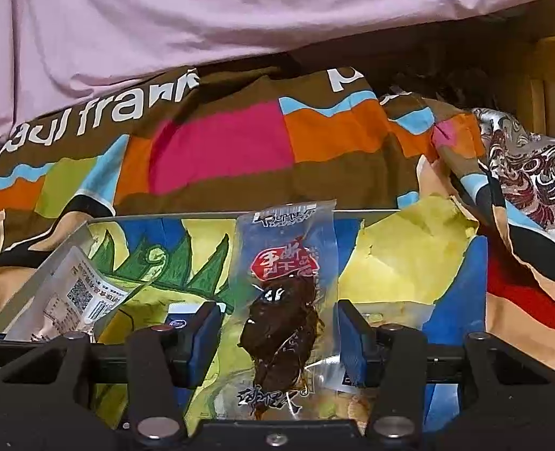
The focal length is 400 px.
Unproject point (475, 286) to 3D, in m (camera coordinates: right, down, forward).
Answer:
(0.099, 0.031, 0.182)

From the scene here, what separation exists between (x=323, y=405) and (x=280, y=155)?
11.28 inches

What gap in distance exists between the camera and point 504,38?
45.9cm

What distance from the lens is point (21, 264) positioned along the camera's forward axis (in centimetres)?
34.0

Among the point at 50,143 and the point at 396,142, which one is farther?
the point at 50,143

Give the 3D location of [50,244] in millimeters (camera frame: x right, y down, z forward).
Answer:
(-223, 20, 352)

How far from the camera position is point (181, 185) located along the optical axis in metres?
0.379

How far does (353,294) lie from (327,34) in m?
0.337

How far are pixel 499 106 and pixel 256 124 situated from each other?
15.01 inches

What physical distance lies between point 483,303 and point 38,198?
1.445 feet

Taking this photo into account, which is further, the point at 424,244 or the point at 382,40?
the point at 382,40

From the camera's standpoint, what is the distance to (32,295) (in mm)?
311

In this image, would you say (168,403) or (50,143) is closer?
(168,403)

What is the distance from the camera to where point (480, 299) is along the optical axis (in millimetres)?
173

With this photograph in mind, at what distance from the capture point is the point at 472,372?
74mm

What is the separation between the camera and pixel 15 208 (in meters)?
0.390

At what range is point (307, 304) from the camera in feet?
0.445
